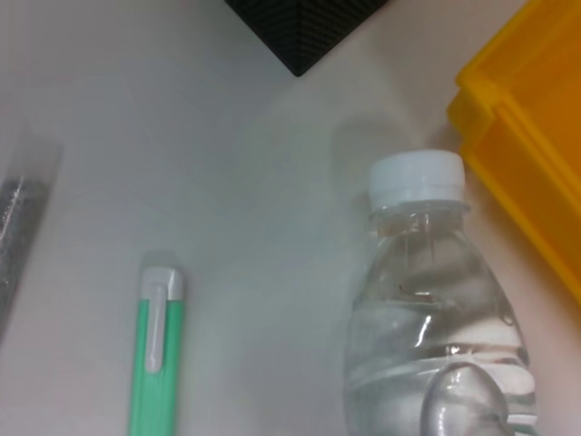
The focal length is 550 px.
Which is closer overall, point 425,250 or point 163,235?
point 425,250

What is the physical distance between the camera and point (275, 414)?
0.658 feet

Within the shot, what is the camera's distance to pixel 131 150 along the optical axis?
21.9cm

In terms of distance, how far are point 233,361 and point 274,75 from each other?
0.376 feet

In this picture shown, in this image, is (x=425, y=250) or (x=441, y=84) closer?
(x=425, y=250)

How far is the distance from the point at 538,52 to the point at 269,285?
11.9 centimetres

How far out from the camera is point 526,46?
15.3cm

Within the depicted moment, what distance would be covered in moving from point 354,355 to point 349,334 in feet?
0.04

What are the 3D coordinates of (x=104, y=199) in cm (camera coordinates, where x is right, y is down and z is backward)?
(-7.5, -0.8, -21.5)

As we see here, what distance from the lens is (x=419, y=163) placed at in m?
0.18

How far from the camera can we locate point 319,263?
0.21m

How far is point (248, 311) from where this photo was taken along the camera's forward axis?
0.681 feet

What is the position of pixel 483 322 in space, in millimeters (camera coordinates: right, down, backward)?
(57, 32, -171)

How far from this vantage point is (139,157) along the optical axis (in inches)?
8.61

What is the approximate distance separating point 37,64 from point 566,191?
202 mm

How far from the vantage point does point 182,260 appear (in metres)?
0.21

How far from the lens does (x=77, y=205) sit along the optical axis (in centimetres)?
21.5

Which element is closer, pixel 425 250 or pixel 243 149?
pixel 425 250

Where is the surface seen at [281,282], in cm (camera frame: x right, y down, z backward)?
(-0.6, 2.4, -21.0)

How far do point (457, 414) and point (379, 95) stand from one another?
0.415 feet

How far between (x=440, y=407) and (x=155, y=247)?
118 millimetres
